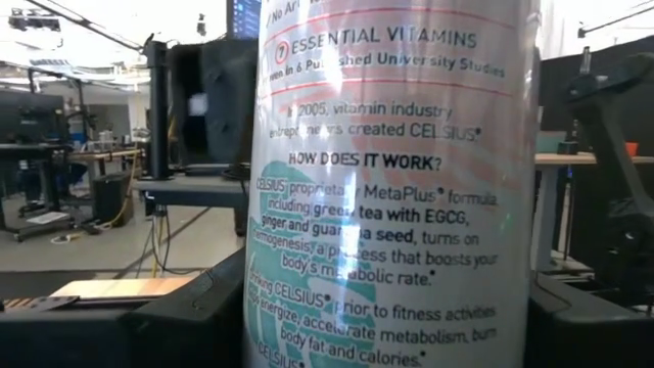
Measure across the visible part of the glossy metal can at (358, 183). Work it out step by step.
Actual size ~ 4.7 cm
Edge pixels: (251, 182), (533, 185)
Apparent size = sqrt((533 - 251)**2 + (185 - 182)**2) = 282 px
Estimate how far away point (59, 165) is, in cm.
380.8
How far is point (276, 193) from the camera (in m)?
0.05
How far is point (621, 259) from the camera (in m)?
0.56
